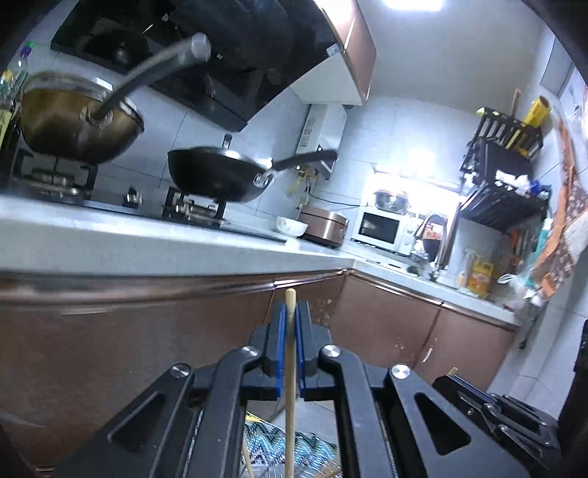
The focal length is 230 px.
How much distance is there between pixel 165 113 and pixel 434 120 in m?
1.751

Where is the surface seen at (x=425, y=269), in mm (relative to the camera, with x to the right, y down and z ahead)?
(820, 133, 1203)

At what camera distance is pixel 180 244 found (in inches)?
8.98

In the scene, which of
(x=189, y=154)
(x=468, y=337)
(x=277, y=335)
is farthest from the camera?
(x=468, y=337)

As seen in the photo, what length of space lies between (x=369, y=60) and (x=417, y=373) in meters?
1.637

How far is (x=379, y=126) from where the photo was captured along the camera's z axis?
4.860 ft

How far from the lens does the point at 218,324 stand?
33.0 cm

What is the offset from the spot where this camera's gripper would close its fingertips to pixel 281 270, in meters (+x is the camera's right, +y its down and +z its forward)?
(-0.018, 0.011, 0.309)

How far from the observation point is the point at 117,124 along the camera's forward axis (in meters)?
0.248

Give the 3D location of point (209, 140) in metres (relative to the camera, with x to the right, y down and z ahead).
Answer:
(-0.331, -0.436, 0.802)

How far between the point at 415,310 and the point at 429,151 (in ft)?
3.846

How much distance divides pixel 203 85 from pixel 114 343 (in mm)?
798

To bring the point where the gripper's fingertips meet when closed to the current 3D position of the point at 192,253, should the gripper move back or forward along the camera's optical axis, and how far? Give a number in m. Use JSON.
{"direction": "forward", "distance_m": 0.115}

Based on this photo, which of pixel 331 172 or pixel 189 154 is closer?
pixel 189 154

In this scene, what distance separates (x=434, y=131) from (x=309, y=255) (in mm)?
1548

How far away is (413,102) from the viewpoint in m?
1.344

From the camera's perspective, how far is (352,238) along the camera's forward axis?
1516 millimetres

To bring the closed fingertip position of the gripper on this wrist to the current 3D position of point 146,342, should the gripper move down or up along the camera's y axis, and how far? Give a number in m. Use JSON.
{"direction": "down", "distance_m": 0.081}

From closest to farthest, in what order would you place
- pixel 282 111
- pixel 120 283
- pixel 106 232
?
1. pixel 106 232
2. pixel 120 283
3. pixel 282 111

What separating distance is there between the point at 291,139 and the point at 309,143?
0.116 metres

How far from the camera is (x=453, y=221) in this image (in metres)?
1.172

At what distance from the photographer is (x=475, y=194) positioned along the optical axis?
0.800 metres

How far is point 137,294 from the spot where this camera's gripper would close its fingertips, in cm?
17.7

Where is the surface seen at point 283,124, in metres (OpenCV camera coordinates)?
(-0.042, -0.709, 1.170)

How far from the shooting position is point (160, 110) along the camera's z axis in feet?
1.916

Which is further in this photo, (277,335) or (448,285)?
(448,285)

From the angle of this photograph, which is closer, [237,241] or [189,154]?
[237,241]
